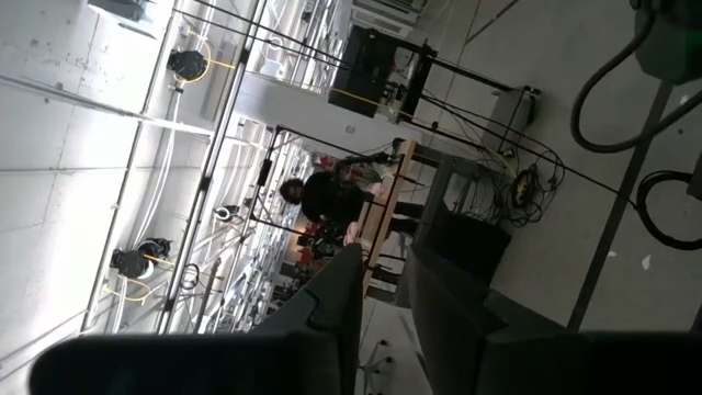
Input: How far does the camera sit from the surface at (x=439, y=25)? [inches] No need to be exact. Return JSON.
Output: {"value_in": 205}
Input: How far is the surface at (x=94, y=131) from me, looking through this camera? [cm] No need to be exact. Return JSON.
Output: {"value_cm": 258}
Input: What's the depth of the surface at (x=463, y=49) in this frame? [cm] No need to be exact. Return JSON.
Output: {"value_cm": 485}
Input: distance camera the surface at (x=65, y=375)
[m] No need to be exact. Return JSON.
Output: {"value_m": 0.04}
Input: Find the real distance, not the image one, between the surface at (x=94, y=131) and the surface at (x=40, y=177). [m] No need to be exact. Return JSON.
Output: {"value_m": 0.49}
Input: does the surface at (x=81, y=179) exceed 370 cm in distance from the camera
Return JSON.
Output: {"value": false}
